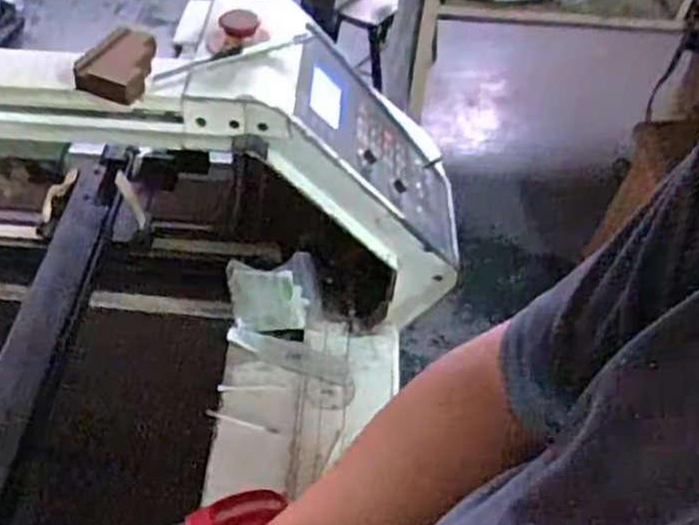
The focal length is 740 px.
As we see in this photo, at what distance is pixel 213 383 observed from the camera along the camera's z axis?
76.9 cm

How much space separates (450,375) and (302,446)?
28.4 centimetres

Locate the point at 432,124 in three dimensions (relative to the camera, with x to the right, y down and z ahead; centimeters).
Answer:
(29.3, -49.8, 274.3)

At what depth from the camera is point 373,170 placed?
740mm

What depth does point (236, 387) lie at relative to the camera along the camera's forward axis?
77.1 centimetres

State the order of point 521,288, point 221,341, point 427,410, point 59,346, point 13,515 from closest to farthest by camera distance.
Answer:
point 427,410 → point 13,515 → point 59,346 → point 221,341 → point 521,288

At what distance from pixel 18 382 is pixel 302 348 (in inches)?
11.79

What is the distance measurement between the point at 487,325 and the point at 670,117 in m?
0.731

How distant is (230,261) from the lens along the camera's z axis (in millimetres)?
785

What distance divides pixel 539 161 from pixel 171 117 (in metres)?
2.205

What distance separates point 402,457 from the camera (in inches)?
20.00

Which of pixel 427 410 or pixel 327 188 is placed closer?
pixel 427 410

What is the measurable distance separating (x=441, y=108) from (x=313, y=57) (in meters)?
2.105

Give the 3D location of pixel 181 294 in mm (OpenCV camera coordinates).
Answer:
(-197, 37, 847)

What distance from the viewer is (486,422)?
0.508 metres

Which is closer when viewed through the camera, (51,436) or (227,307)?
(51,436)

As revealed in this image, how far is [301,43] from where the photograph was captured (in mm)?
712

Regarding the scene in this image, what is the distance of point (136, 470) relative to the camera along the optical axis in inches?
27.70

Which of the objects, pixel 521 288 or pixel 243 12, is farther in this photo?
pixel 521 288

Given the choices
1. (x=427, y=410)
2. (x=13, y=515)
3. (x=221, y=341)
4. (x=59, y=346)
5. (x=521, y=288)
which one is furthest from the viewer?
(x=521, y=288)

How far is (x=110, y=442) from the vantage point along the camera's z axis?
70.5cm

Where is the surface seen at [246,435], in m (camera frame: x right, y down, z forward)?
(-0.105, 0.176, 0.736)

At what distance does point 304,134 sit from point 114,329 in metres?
0.285
